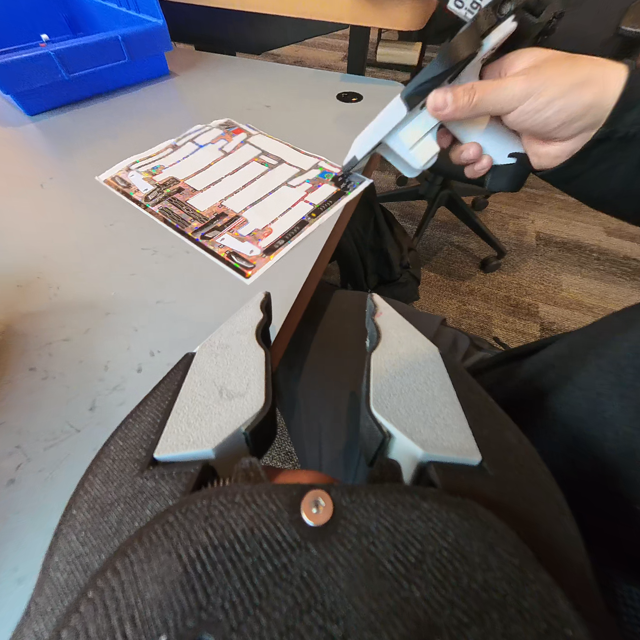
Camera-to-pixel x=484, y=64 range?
Roughly 0.211 meters.
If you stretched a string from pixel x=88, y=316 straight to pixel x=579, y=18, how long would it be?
1.240 meters or so.
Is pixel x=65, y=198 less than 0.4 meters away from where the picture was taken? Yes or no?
Yes.
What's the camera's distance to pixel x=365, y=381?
I'd say 0.082 meters.
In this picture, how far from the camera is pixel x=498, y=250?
It's about 1.039 meters away.
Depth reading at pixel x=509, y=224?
Its depth is about 1.239 meters.
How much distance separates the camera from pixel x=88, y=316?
I'd say 0.173 meters.
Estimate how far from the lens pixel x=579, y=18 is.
The depth is 0.692 meters.
